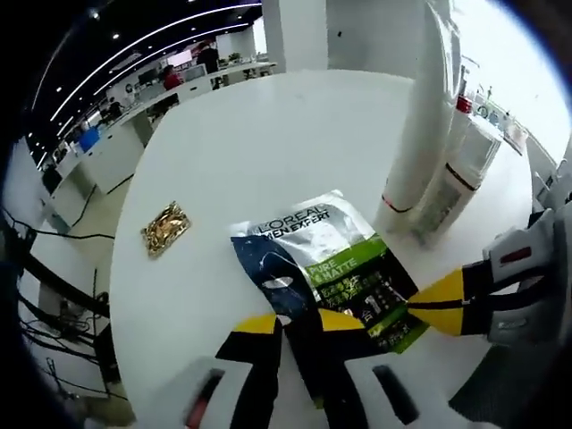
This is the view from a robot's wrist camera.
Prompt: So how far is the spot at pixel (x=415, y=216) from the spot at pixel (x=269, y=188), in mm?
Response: The distance is about 155 mm.

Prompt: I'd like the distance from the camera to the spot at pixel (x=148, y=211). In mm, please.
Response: Maybe 210 mm.

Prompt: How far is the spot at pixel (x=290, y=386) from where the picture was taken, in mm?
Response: It's about 96 mm away.

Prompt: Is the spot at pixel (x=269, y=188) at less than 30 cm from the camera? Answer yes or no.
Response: Yes.

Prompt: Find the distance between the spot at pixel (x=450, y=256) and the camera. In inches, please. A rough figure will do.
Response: 5 in from the camera.

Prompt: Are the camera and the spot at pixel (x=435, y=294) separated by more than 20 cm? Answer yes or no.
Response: No.

